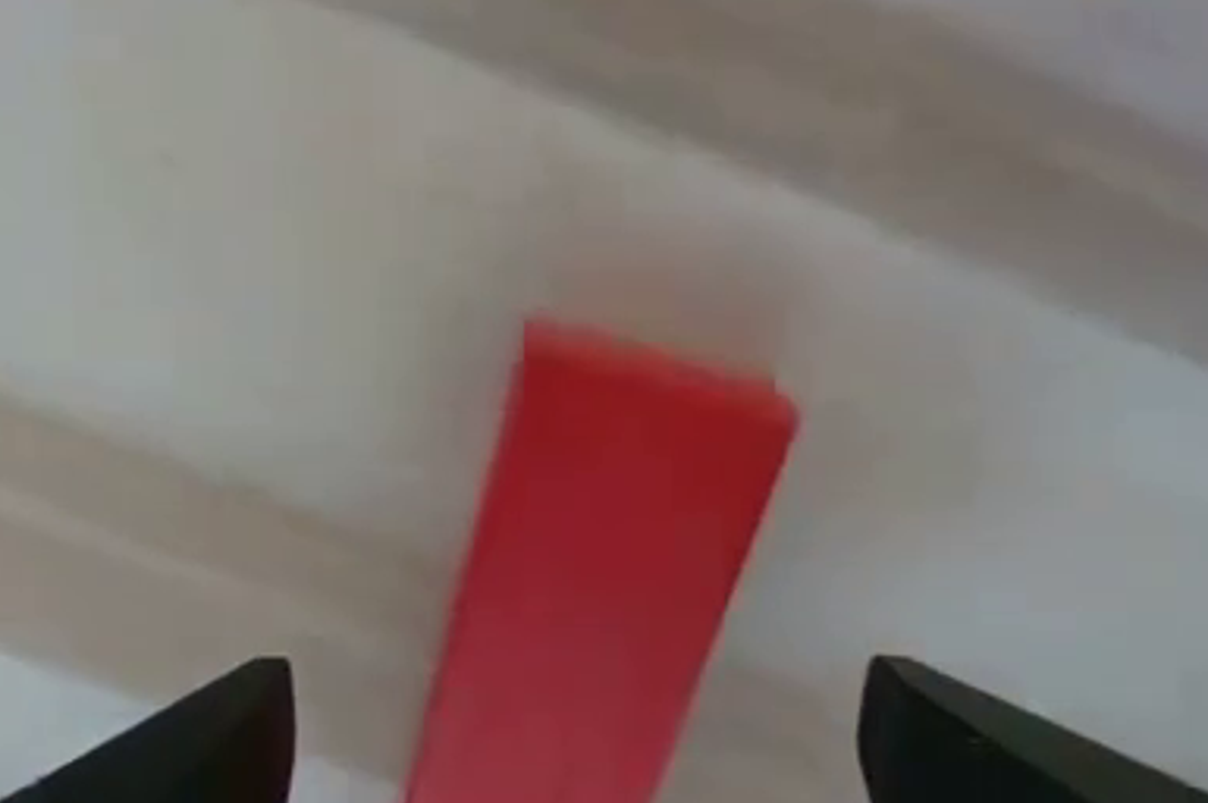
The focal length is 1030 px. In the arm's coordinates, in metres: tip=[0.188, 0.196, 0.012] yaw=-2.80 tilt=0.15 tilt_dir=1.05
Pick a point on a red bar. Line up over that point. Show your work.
Red bar: pixel (575, 697)
Where the gripper would land: (585, 644)
Error right in the picture ≈ 0.000 m
Error up in the picture ≈ -0.007 m
Picture right, in the arm's axes = (cos(yaw), sin(yaw)) = (cos(-2.80), sin(-2.80)) = (-0.942, -0.335)
Picture up, in the arm's axes = (-sin(yaw), cos(yaw)) = (0.335, -0.942)
Move = error right * picture right + error up * picture up = 0.000 * (-0.942, -0.335) + (-0.007) * (0.335, -0.942) = (-0.002, 0.007) m
New position = tip + move = (0.188, 0.196) + (-0.002, 0.007) = (0.186, 0.203) m
Length of the move = sqrt((-0.002)^2 + 0.007^2) = 0.007 m
Already lined up (within 0.02 m)? 0.007 < 0.02, so yes
